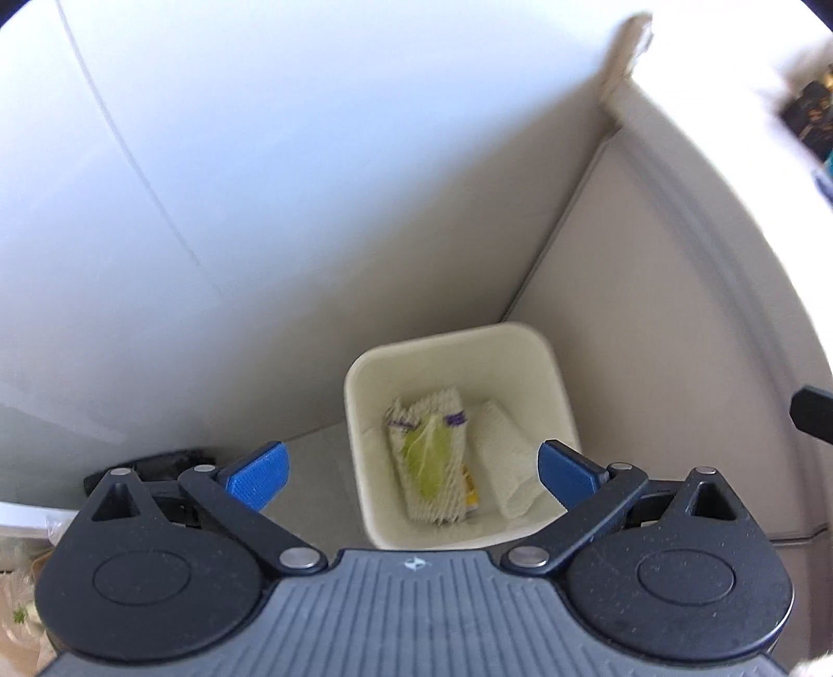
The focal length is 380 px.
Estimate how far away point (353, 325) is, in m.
0.41
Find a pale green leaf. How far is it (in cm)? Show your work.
Position in the image: (430, 453)
Opposite edges: (417, 428), (446, 481)
Size in the image = √((446 - 417)² + (481 - 428)²) = 60 px
Physical size ≈ 7.3 cm
Depth = focal length × physical size / size in the image = 380 × 7.3 / 60 = 46.2 cm
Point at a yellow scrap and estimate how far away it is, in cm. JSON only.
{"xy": [470, 487], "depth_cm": 44.3}
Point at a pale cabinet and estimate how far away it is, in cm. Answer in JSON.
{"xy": [651, 313], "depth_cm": 25.4}
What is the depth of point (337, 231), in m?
0.28
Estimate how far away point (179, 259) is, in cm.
23.3
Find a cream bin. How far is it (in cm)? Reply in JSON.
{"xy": [458, 360], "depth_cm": 38.7}
